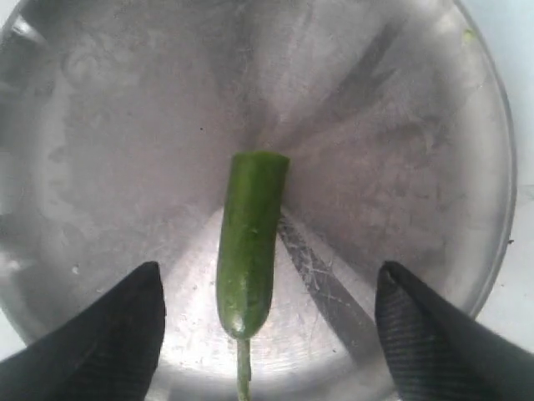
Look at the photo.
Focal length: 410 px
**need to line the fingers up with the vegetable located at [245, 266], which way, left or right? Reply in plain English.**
From what I can see, left.

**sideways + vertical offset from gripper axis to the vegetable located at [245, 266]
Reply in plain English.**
Move 0.4 in left and 1.0 in down.

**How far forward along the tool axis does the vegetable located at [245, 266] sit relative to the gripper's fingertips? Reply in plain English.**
Something like 2.2 in.

